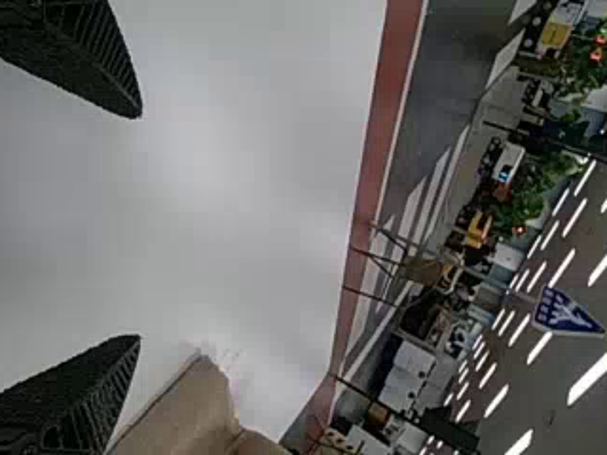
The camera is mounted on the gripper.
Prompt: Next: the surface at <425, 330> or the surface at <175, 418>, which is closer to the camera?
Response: The surface at <175, 418>

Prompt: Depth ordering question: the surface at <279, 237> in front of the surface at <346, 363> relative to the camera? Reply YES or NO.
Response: YES

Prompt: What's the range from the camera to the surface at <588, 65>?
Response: 6.87 meters

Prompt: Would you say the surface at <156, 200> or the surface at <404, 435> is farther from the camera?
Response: The surface at <404, 435>

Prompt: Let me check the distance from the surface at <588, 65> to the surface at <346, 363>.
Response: 6.44 meters

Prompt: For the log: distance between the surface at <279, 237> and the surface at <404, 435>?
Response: 9.04 meters

